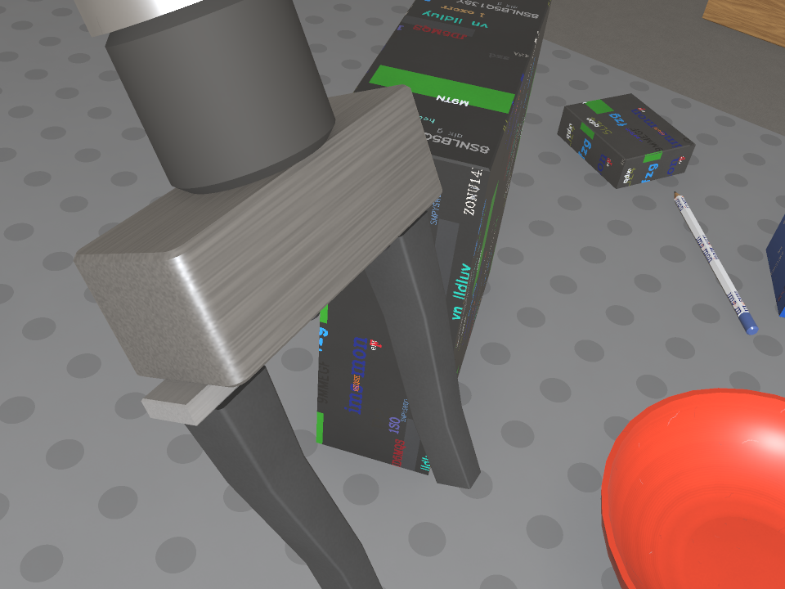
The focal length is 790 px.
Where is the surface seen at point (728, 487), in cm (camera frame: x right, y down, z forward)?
(17.5, 10.1, 41.3)

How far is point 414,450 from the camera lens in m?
0.399

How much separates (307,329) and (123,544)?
16.2cm

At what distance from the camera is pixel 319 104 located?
189 millimetres

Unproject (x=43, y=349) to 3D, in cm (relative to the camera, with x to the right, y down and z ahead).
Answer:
(-19.7, 3.1, 45.0)

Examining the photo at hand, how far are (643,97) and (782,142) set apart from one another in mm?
124

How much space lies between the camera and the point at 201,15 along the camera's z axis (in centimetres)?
16.7

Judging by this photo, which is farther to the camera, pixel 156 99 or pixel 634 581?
pixel 634 581

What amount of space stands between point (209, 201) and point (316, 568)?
111mm

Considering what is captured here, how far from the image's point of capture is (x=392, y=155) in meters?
0.216

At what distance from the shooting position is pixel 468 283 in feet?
1.056

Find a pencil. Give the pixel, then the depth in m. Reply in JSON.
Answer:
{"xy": [716, 267], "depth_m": 0.544}

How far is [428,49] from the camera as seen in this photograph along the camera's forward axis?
342mm

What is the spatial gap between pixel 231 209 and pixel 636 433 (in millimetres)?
286

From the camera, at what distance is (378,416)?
15.33 inches

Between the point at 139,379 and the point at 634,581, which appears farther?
the point at 139,379

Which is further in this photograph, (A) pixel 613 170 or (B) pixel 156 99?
(A) pixel 613 170

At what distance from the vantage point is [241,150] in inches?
7.04
